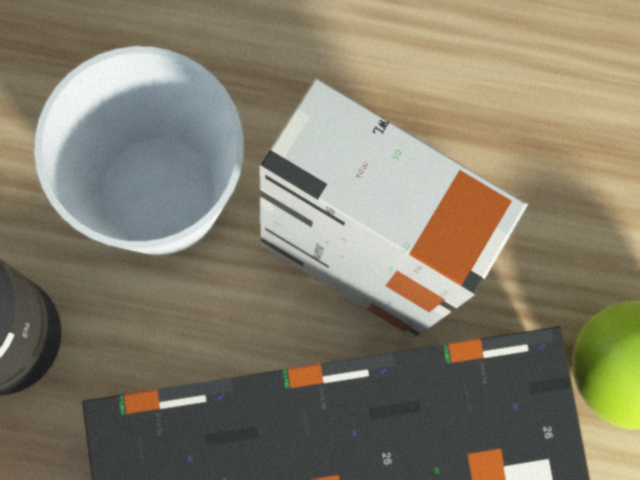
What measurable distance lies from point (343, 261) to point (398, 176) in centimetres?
9.0

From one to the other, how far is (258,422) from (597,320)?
16.9 cm

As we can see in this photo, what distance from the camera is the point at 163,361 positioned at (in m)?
0.60

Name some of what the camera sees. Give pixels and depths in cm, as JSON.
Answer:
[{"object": "box", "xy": [379, 212], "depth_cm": 43.3}]

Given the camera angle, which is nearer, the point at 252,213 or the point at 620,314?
the point at 620,314

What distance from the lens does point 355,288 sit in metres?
0.56

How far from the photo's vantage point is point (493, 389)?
53.7 cm

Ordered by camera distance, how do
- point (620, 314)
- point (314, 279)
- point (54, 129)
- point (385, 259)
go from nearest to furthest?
point (385, 259) → point (54, 129) → point (620, 314) → point (314, 279)

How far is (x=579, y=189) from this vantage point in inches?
24.42

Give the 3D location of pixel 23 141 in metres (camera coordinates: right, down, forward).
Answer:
(-0.150, -0.050, 0.611)

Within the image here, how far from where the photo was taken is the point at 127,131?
59.2 centimetres

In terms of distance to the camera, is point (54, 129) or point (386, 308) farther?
point (386, 308)

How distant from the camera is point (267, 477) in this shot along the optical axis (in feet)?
1.73

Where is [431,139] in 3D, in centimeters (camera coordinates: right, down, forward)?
(5.7, -5.2, 62.1)

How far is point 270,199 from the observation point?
482 millimetres

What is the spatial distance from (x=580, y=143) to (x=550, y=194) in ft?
0.10

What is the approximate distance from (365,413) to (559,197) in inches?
6.56

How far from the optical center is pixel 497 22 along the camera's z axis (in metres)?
0.63
